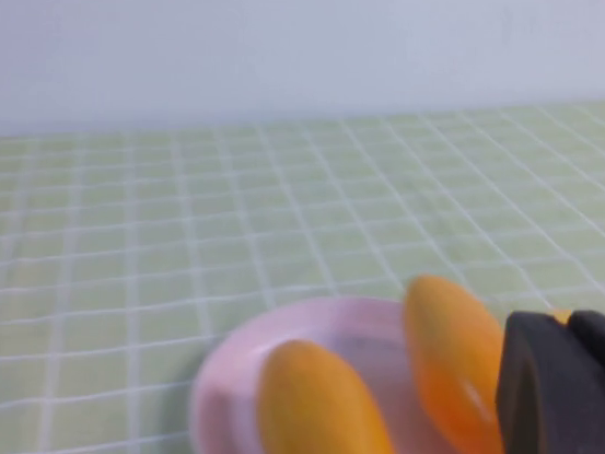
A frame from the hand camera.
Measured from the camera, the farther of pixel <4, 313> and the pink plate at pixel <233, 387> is pixel <4, 313>.
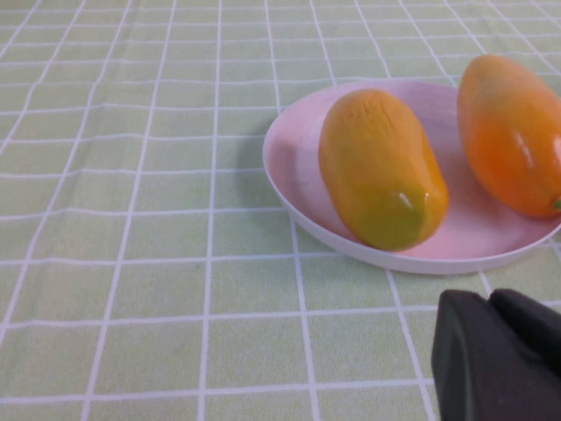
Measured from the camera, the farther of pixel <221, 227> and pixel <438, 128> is pixel <438, 128>.
